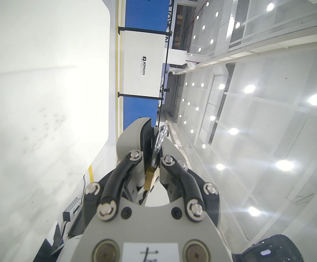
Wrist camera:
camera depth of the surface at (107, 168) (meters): 3.068
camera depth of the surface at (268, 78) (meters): 5.630
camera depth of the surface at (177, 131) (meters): 12.236
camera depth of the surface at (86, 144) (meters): 0.428
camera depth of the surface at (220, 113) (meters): 8.940
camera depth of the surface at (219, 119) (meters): 8.915
